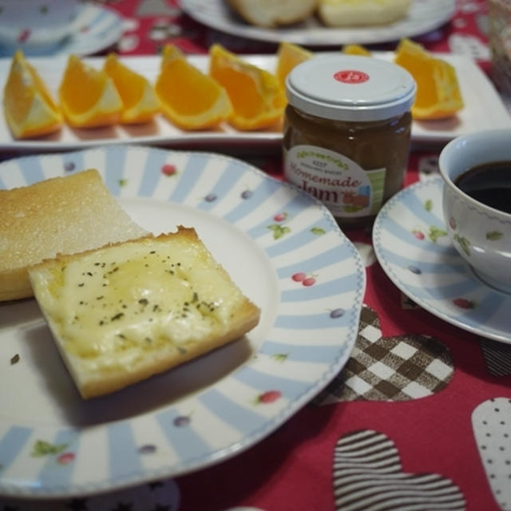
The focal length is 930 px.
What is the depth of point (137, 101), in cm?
55.4
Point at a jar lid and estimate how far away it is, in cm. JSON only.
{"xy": [350, 87], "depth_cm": 46.2}
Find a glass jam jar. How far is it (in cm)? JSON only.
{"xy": [348, 133], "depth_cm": 45.8}
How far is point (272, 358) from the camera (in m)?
0.40
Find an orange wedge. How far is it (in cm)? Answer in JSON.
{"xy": [247, 90], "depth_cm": 55.0}
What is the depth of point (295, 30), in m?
0.68
